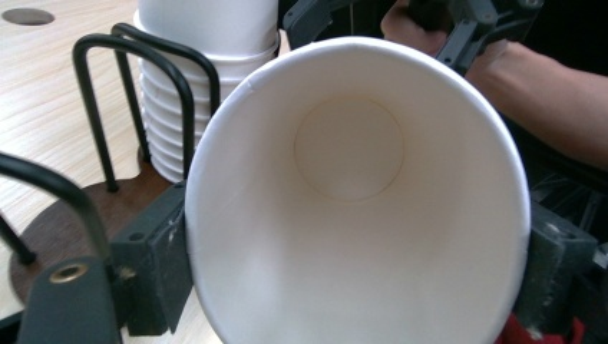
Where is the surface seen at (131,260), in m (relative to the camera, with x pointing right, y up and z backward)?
(-0.034, -0.018, -0.062)

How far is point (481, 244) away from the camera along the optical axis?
7.5 centimetres

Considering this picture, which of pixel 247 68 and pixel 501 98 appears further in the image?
pixel 501 98

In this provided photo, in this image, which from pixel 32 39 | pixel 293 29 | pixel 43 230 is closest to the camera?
pixel 293 29

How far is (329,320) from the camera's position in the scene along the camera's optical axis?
91 mm

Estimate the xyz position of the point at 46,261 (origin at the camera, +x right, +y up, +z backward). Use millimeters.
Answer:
(-154, -53, -184)

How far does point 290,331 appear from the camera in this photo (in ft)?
0.287

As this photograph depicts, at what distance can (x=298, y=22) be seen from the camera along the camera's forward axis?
176 millimetres

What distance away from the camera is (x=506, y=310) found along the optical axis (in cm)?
6.6

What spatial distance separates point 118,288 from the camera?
60 mm

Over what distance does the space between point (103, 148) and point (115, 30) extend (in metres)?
0.074

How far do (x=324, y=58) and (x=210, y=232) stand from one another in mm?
51

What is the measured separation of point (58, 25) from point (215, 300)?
473 mm

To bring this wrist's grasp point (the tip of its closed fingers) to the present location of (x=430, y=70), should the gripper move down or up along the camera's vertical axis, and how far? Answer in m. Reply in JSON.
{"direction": "up", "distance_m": 0.028}

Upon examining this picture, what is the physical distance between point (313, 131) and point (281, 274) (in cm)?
5.9

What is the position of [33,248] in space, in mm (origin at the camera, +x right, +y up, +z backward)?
(-164, -46, -187)

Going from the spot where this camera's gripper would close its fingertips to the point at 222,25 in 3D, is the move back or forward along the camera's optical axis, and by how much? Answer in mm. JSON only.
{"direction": "forward", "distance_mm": 53}

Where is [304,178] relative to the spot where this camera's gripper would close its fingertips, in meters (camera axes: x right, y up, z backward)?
(-0.009, 0.005, -0.023)

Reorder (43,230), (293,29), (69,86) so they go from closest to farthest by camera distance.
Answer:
(293,29)
(43,230)
(69,86)

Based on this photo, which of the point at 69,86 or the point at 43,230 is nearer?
the point at 43,230

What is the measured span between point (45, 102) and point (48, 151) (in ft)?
0.228

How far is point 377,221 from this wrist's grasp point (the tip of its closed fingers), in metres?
0.023

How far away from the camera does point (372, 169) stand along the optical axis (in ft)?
0.439

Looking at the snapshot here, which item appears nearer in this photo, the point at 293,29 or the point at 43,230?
the point at 293,29

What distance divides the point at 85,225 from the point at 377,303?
0.339ft

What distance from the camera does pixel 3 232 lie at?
0.516ft

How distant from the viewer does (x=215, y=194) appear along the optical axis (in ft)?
0.261
